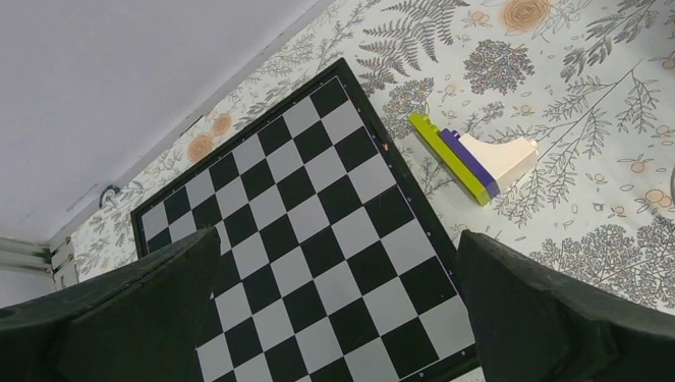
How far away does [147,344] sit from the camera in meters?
0.100

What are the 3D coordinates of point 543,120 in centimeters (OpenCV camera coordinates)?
(17.3, -5.9, 36.4)

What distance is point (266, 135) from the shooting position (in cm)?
46.9

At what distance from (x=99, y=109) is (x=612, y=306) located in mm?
571

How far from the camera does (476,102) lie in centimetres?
39.6

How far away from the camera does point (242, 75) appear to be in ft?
1.816

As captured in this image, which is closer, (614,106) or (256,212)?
(614,106)

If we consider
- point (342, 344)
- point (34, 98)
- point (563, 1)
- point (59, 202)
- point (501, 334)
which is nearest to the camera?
point (501, 334)

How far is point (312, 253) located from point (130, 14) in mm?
315

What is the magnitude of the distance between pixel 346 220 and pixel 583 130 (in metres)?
0.209

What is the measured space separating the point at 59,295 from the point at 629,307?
0.365 feet

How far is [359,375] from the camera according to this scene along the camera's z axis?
1.140 feet

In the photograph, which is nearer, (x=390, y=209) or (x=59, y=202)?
(x=390, y=209)

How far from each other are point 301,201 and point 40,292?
1.517 ft

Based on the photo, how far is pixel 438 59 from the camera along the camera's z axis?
0.427 metres

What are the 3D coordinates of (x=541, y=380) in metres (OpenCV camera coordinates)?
(0.041, 0.038, 0.088)

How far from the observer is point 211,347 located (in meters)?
0.419

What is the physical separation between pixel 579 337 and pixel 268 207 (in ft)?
1.253

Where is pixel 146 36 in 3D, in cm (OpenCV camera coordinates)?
(-21.2, -17.2, 48.2)

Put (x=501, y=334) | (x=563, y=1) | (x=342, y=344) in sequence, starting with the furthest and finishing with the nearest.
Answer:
(x=563, y=1), (x=342, y=344), (x=501, y=334)

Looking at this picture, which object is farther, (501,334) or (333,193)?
(333,193)

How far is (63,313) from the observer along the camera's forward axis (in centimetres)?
7.6

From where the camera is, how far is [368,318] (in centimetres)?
35.9
